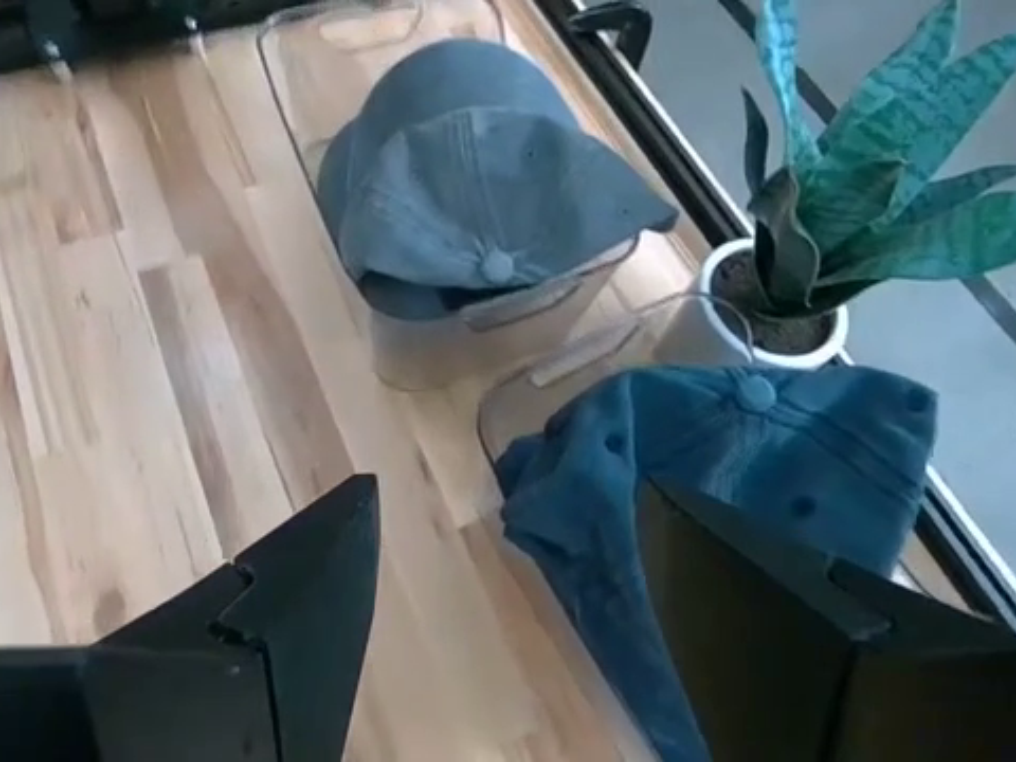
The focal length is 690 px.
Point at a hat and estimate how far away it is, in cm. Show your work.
Pixel: (473, 193)
Endpoints: (332, 230), (576, 124)
Apparent span = sqrt((576 - 332)**2 + (230 - 124)**2) = 266 px
Real span ~ 15.0 cm
Depth = focal length * real span / apparent span = 690 * 15.0 / 266 = 38.9 cm
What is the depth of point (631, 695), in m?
0.317
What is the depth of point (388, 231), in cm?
37.1
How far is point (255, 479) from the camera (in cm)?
42.5
